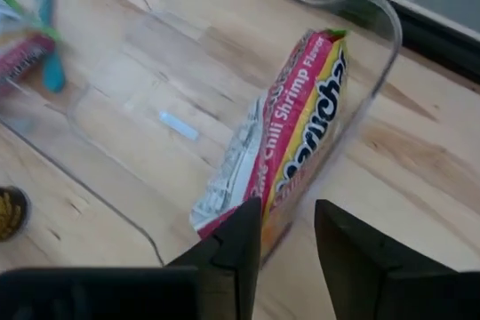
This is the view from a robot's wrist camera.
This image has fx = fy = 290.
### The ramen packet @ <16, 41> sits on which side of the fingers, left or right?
Left

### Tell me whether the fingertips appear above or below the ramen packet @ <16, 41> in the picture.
Below

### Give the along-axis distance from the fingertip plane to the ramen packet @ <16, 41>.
19.0 cm

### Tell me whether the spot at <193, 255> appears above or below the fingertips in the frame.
Below

